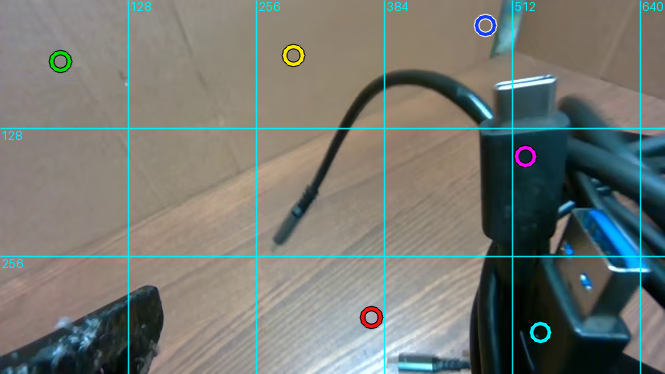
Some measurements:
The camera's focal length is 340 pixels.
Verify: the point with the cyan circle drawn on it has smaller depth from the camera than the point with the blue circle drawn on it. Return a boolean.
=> true
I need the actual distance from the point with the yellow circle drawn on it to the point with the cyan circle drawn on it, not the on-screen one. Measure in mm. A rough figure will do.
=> 567 millimeters
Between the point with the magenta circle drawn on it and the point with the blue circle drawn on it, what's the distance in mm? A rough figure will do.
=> 849 millimeters
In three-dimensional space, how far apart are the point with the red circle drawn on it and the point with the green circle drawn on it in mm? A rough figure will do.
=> 496 millimeters
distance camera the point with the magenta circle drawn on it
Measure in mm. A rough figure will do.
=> 67 millimeters
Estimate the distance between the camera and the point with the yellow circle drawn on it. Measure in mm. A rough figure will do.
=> 568 millimeters
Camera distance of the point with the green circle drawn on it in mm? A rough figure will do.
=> 414 millimeters
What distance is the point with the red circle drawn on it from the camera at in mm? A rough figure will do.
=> 409 millimeters
